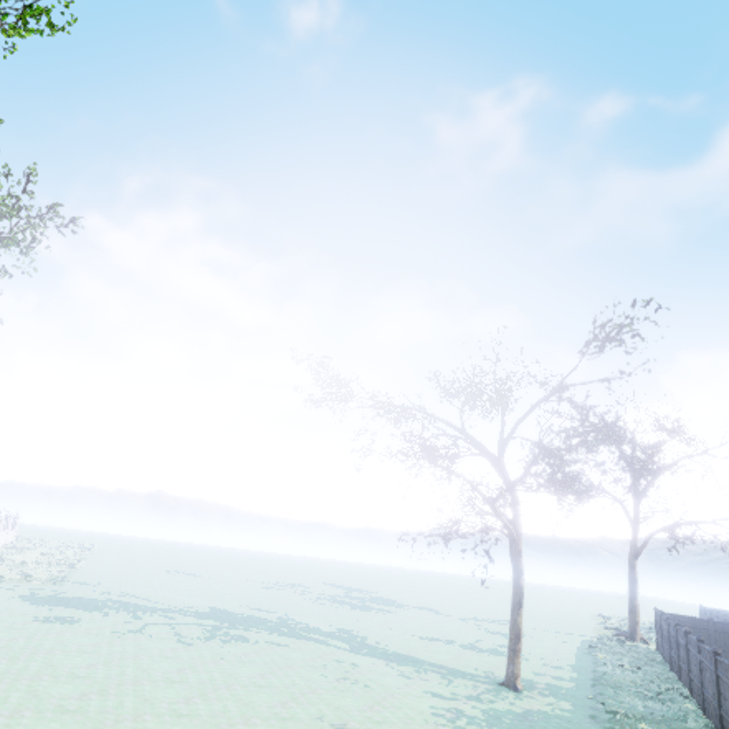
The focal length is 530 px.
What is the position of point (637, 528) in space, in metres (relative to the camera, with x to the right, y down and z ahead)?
(18.11, 11.22, 38.67)

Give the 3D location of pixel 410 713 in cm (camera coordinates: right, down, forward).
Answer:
(115, 977, 1503)

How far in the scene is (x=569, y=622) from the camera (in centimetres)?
4547

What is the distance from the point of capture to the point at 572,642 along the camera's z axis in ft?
114

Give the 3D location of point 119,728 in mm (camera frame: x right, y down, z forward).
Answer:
(-5271, 7773, 10683)

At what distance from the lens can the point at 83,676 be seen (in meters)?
13.3

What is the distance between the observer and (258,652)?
19059mm

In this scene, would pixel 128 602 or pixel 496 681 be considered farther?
pixel 128 602

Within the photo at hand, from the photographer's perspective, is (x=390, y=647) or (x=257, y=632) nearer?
(x=257, y=632)

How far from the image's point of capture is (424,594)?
53.4 metres

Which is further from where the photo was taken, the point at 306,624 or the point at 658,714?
the point at 306,624

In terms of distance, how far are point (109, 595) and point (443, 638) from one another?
17.9 metres

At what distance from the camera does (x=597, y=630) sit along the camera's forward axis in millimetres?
42272

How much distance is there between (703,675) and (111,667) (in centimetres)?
2007

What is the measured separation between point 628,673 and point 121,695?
76.0 ft

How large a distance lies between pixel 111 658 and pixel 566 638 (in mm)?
30201

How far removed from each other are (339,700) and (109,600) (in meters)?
14.9

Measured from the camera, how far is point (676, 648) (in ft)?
85.9

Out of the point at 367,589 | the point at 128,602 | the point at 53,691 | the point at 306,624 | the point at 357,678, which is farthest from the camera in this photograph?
the point at 367,589

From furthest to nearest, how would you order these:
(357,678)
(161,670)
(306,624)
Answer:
(306,624) → (357,678) → (161,670)

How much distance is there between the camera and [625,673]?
2594 centimetres

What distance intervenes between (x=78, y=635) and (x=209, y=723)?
8481 mm

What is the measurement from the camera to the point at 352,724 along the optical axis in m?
13.3
